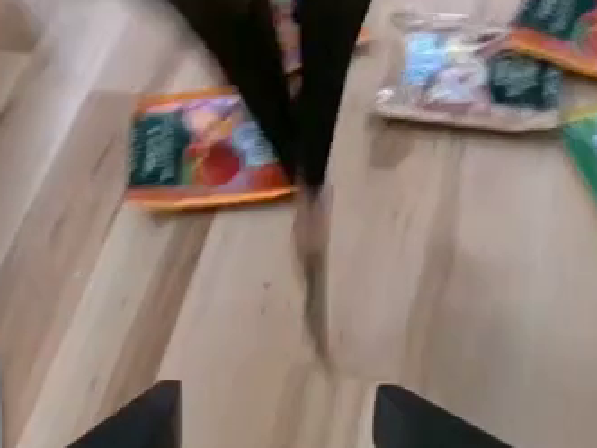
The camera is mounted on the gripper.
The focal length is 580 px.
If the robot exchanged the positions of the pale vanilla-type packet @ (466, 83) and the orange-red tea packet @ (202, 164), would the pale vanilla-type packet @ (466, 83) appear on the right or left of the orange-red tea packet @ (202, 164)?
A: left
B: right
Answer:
A
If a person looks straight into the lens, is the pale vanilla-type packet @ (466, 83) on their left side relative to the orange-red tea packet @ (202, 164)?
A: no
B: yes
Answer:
B
